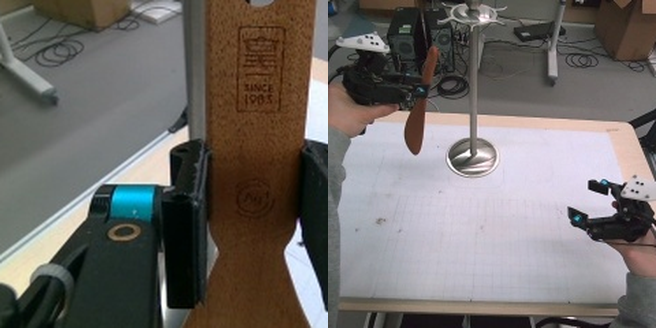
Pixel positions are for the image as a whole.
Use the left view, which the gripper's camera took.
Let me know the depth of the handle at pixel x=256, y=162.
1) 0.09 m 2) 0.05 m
1)
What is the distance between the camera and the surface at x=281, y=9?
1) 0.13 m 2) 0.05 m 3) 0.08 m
3)
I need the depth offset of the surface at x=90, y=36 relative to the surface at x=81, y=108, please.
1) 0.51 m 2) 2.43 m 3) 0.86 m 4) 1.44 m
1)
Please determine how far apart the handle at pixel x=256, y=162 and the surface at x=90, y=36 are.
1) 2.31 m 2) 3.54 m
1)
